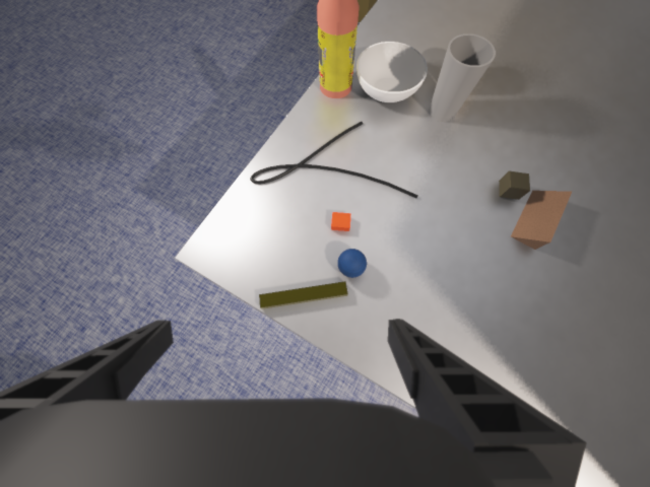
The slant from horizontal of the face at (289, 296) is 1 degree.
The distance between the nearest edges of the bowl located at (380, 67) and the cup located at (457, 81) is 2 cm.
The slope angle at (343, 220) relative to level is 0 degrees.
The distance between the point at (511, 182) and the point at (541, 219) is 7 cm.
